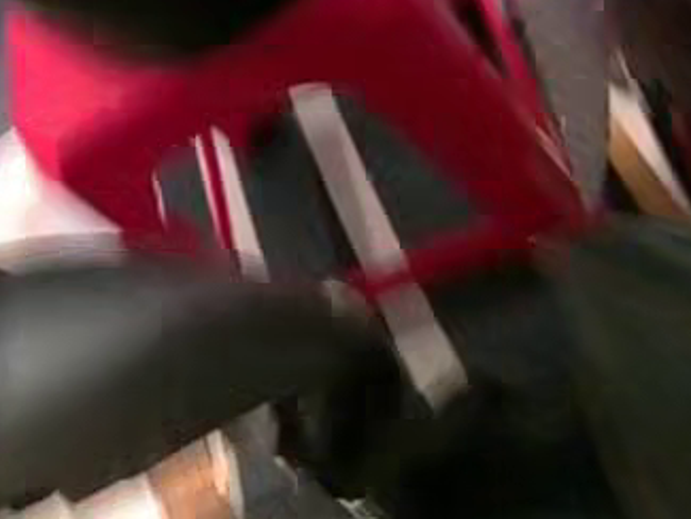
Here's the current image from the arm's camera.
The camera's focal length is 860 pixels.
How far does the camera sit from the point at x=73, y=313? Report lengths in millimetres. approximately 100 millimetres
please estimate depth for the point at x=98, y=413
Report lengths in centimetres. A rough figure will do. approximately 10 centimetres
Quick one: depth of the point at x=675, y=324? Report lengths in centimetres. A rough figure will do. approximately 8 centimetres
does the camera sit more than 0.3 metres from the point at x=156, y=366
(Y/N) N
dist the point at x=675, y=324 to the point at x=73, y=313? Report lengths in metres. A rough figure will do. approximately 0.06 metres
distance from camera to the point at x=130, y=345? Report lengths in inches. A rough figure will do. approximately 4 inches
